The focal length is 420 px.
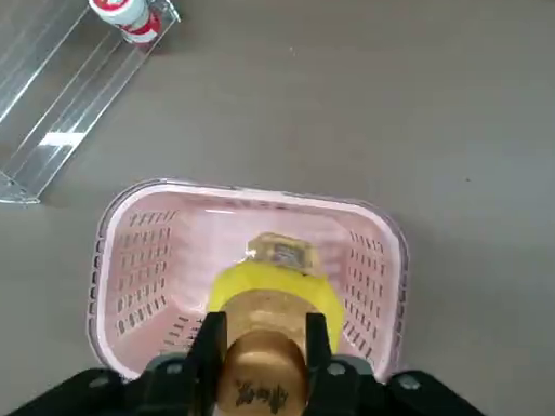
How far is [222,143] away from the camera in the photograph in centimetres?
57.4

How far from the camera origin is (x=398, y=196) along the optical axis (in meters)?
0.574

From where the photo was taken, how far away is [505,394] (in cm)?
58.1

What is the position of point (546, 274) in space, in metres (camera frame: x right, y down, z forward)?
(0.378, 0.094, 0.576)

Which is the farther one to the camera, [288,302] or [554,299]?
[554,299]

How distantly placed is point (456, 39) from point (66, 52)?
531 mm

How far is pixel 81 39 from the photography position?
563mm

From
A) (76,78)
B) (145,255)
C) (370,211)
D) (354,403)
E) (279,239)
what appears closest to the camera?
(354,403)

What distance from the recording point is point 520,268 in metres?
0.576

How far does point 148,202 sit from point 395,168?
1.082ft

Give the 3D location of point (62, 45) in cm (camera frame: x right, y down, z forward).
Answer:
(-28.9, -21.8, 56.3)

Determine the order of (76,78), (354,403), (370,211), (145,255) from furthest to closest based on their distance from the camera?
(76,78) > (145,255) > (370,211) > (354,403)

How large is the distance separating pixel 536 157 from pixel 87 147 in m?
0.620

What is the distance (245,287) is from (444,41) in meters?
0.528

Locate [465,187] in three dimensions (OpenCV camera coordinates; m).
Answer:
(0.261, -0.029, 0.573)

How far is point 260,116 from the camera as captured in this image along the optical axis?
1.876 ft

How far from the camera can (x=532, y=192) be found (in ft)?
1.878

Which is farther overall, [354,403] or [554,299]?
[554,299]

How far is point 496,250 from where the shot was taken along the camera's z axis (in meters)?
0.575

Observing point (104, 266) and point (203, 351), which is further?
point (104, 266)

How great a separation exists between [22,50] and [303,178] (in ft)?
1.361

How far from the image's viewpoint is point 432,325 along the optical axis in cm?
57.9

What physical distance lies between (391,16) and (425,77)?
3.79 inches
